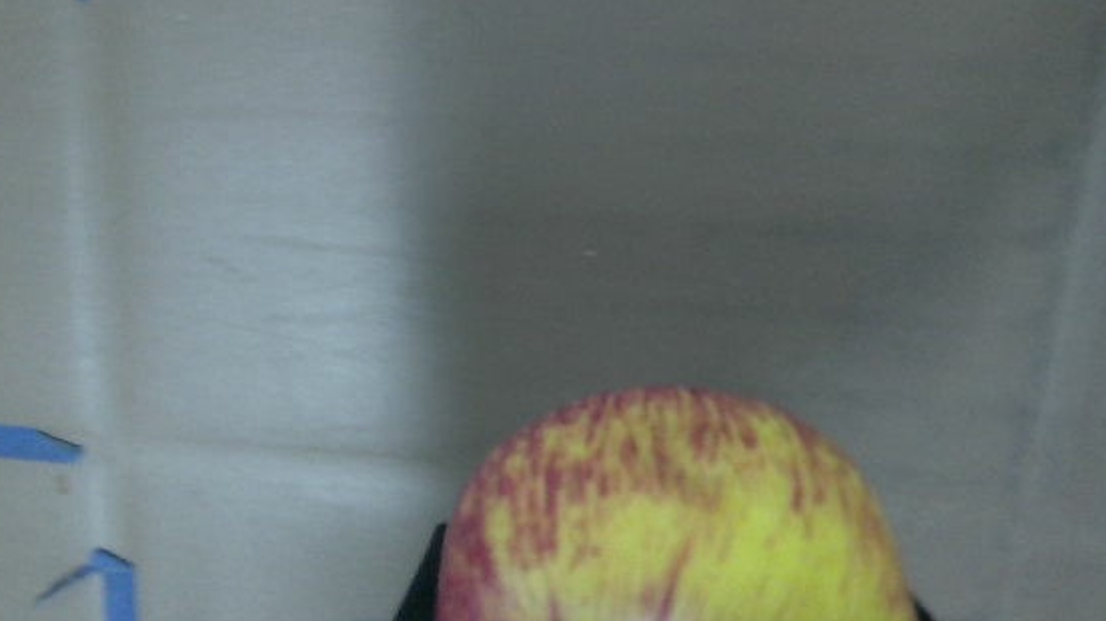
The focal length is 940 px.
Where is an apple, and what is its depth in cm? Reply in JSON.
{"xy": [672, 575], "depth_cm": 10.6}
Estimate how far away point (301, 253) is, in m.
0.251
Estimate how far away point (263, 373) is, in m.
0.261
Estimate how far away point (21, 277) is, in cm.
26.1
